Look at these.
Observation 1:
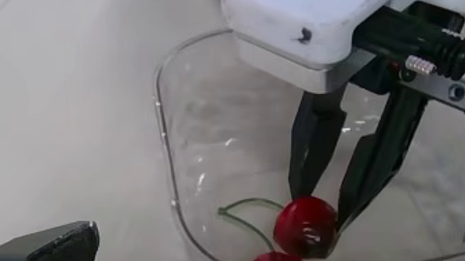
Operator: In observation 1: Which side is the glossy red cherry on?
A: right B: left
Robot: A
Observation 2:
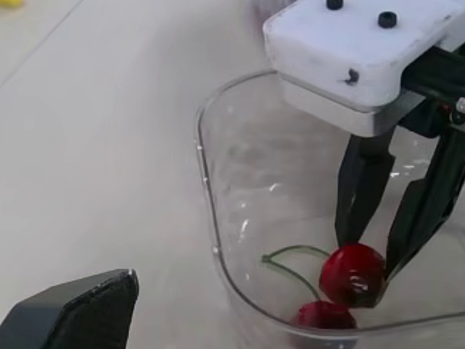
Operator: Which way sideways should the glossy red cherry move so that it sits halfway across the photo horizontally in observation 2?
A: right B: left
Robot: B
